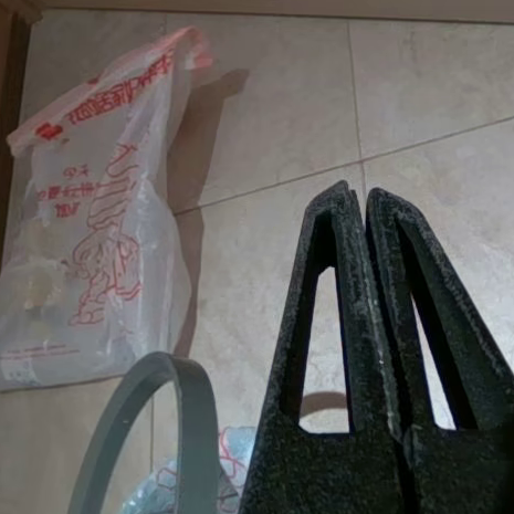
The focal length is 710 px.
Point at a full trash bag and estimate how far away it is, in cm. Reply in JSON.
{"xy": [86, 279], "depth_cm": 91.7}
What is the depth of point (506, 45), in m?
0.810
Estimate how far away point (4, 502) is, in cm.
94.0
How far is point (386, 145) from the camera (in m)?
0.842
